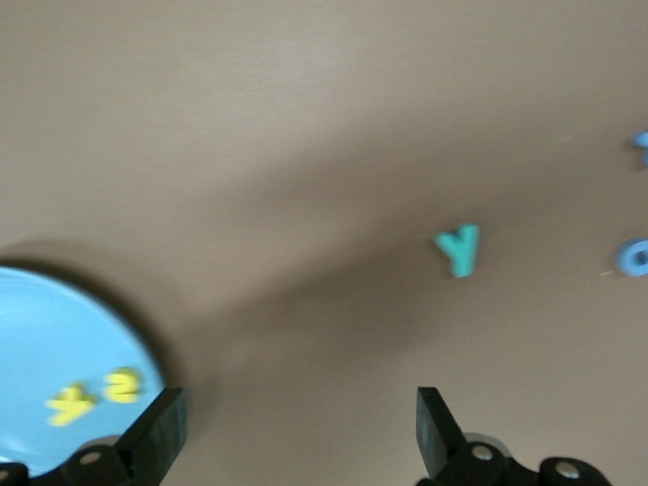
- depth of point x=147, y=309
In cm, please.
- 26.6cm.
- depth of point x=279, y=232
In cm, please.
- 25.3cm.
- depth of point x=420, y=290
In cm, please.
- 26.8cm.
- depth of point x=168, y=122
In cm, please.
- 23.2cm.
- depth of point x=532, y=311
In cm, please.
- 27.4cm.
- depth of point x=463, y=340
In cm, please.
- 28.0cm.
